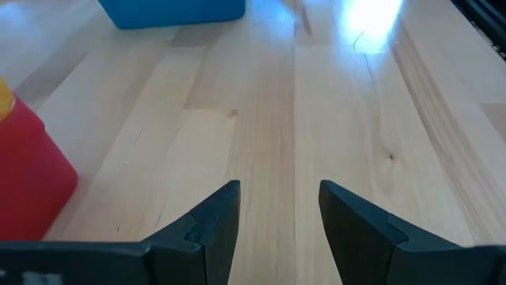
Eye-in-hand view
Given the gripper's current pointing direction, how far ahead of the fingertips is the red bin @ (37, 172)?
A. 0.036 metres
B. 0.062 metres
A.
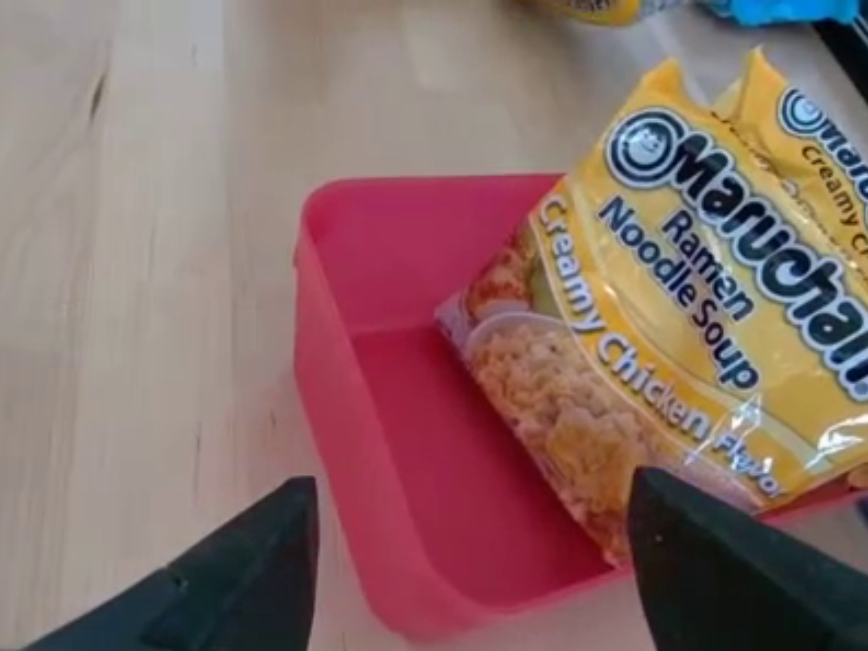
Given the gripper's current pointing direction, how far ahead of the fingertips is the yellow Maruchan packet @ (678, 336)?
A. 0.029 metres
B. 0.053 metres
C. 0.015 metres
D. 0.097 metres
D.
